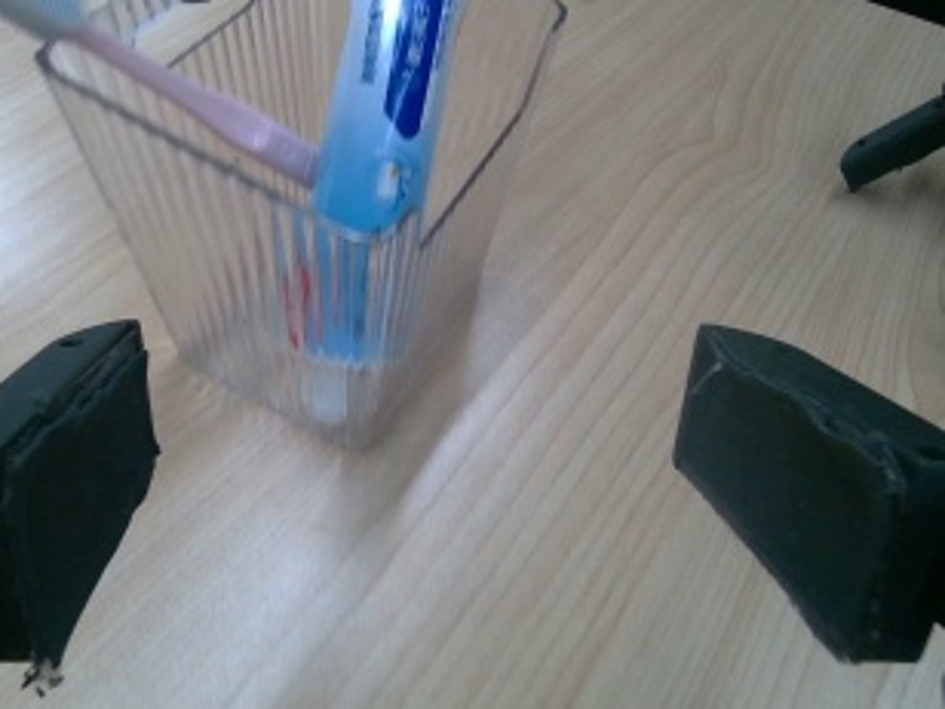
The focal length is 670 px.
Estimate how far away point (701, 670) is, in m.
0.188
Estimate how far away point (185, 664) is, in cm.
18.5
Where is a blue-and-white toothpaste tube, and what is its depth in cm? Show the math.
Pixel: (391, 87)
Endpoints: (321, 166), (427, 186)
Size in the image = sqrt((427 - 321)^2 + (186 - 166)^2) = 108 px
Physical size: about 2.9 cm
Depth = focal length * physical size / size in the image = 670 * 2.9 / 108 = 18.0 cm
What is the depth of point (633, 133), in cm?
32.0
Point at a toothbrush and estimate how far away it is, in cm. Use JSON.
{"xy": [240, 118], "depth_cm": 18.4}
